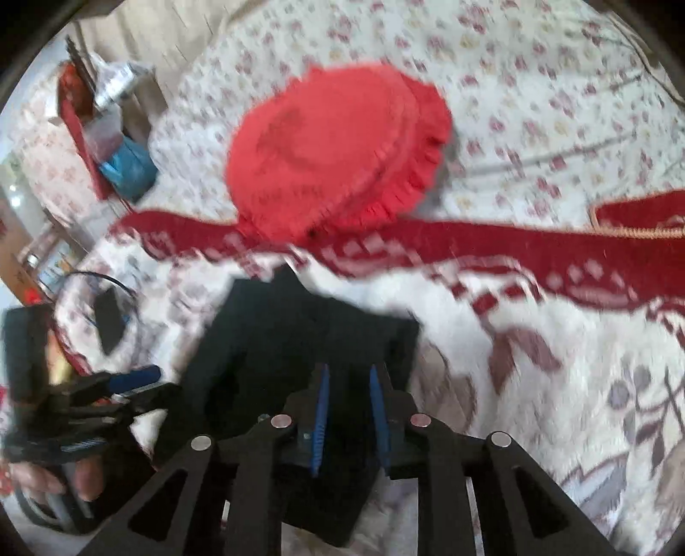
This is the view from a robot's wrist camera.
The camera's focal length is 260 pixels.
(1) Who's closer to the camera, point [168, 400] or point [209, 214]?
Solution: Point [168, 400].
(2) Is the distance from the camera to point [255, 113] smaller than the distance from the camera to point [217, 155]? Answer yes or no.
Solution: Yes.
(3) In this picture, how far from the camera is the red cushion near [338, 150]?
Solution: 0.321 meters.
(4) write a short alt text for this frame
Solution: Gripper reaching toward a black cloth on a floral bed, with a frilled red cushion in the background.
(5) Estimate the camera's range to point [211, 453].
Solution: 0.060 meters.
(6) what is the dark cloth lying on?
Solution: It's lying on a white and red patterned blanket.
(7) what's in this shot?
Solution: A wrist-camera view of black gripper jaws with blue pads over a dark cloth on a patterned blanket, with a round red ruffled cushion behind it and a second gripper-like device held by a hand on the left.
